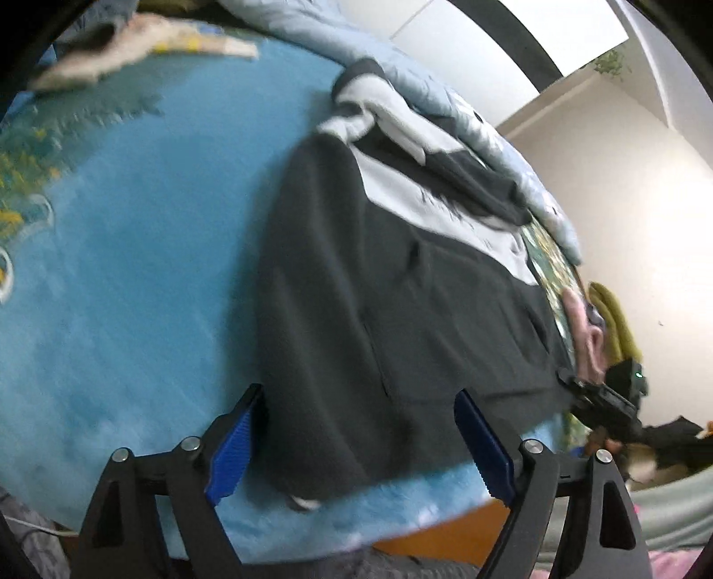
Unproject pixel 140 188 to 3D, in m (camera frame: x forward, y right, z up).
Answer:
(0.106, -0.126, 0.072)

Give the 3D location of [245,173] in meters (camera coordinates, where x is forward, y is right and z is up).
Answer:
(0.154, -0.077, 0.094)

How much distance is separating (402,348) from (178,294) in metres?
0.118

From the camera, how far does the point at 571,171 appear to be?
1.904 m

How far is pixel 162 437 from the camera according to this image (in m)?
0.081

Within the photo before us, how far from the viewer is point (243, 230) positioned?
140 millimetres

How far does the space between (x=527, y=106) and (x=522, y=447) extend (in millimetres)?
4083

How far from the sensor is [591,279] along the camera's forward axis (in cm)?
167.5

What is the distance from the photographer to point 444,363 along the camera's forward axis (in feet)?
0.522

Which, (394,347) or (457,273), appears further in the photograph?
(457,273)

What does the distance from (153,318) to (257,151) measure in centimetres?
14.3

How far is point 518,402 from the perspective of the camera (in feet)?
0.643

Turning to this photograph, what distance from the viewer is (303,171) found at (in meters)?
0.150

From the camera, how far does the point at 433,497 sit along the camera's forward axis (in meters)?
0.142

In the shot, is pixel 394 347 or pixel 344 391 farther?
pixel 394 347

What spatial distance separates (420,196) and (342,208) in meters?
0.121

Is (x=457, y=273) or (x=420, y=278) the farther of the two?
(x=457, y=273)
